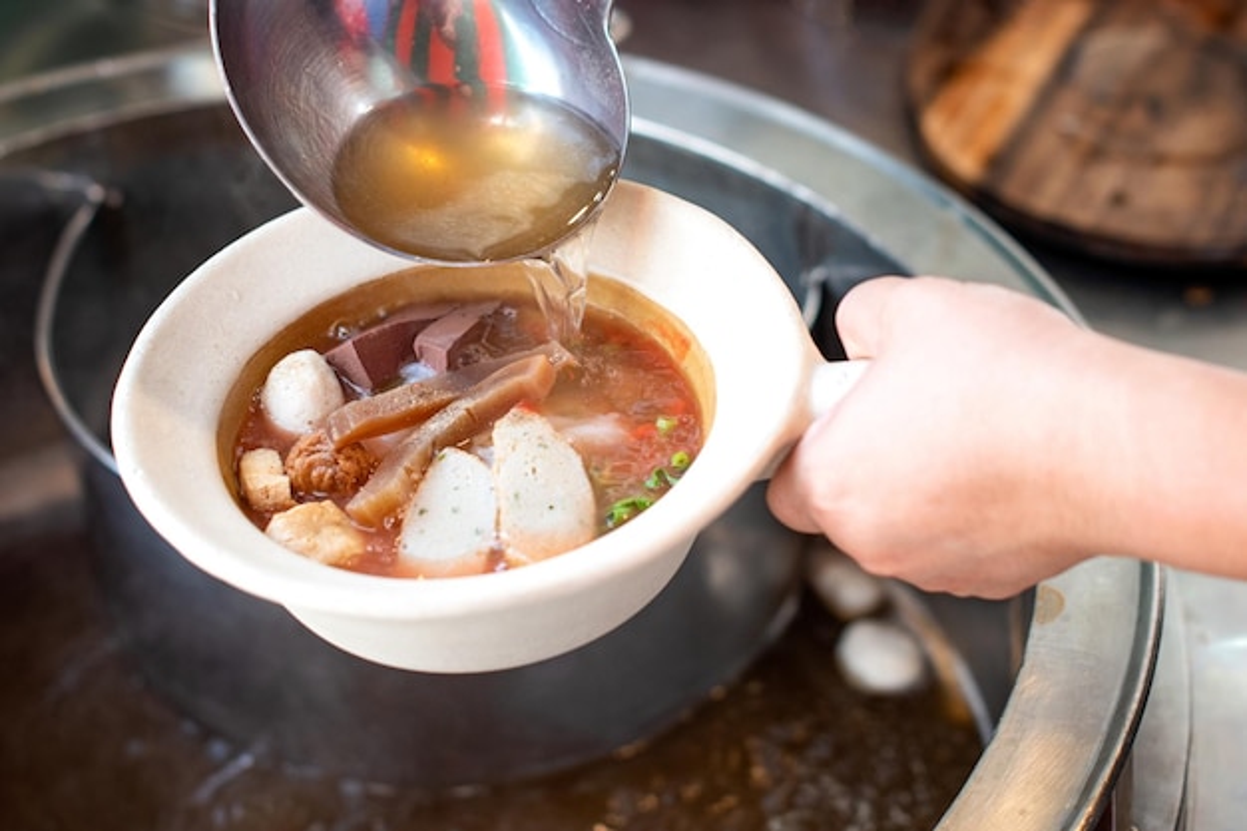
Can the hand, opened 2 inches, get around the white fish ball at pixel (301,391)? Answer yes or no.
Yes
